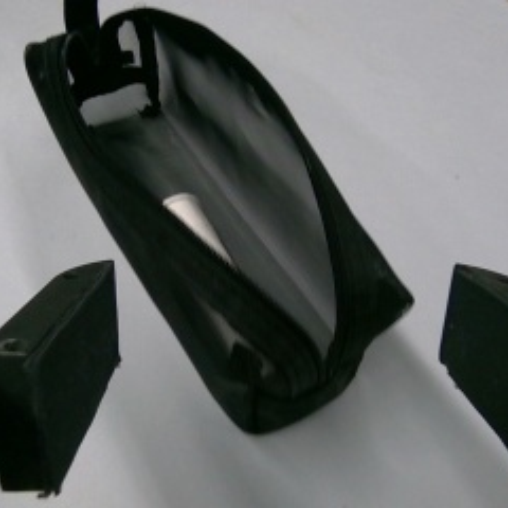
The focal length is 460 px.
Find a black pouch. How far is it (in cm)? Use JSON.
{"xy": [136, 87], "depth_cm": 26.9}
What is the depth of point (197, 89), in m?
0.23
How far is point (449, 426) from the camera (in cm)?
17.5
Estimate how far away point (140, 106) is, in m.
0.28
